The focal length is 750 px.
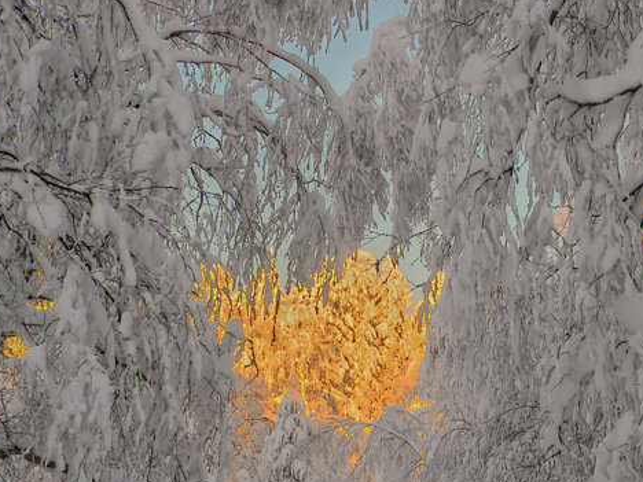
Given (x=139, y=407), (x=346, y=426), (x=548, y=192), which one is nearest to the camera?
(x=139, y=407)

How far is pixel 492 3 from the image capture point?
5.04 meters

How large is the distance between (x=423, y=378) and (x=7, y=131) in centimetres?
482

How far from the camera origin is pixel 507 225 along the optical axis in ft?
17.0

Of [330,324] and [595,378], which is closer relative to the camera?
[595,378]

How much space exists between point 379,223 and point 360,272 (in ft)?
46.2

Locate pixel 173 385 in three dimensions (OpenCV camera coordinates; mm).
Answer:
(-819, 860, 4524)

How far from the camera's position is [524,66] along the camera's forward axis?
476 centimetres

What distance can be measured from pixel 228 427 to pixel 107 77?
2598mm

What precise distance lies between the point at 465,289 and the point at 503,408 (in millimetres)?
1970

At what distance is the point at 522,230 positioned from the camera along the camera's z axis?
5.35 m

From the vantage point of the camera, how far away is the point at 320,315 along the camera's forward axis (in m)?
23.1

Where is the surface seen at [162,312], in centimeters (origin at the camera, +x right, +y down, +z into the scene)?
(-86, 43, 449)

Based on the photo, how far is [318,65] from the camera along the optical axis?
26.3 ft

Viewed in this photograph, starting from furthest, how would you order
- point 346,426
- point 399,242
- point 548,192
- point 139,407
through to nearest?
point 346,426
point 399,242
point 548,192
point 139,407

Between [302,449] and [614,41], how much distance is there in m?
14.8

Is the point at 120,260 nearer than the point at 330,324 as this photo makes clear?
Yes

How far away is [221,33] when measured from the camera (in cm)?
691

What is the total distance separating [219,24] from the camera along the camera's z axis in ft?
25.1

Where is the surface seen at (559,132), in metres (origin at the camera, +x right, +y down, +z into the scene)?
(1.59, -0.71, 4.87)

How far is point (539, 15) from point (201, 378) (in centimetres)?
312

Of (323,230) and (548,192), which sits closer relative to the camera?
(548,192)

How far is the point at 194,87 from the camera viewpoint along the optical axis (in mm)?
8078
